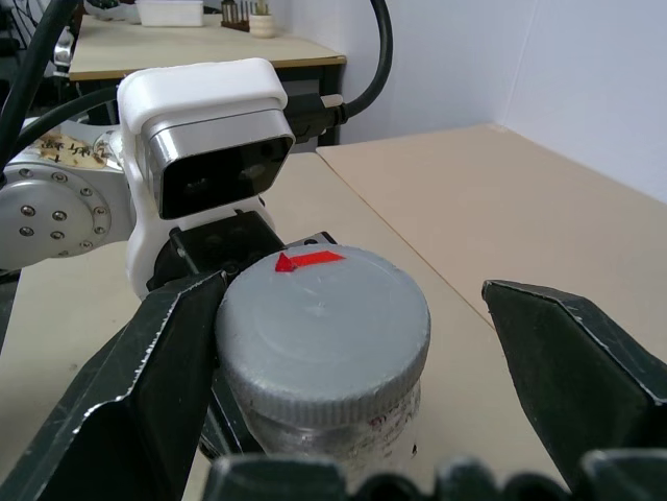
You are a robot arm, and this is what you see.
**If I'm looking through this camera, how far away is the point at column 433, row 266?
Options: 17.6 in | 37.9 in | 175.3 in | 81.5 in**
17.6 in

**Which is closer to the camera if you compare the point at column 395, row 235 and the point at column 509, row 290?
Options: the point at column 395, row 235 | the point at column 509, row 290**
the point at column 509, row 290

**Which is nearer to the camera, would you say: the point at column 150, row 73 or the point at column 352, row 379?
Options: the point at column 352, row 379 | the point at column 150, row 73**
the point at column 352, row 379

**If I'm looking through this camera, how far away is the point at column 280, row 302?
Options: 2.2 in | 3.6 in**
3.6 in

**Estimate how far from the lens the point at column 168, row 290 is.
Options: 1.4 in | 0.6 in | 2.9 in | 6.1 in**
2.9 in

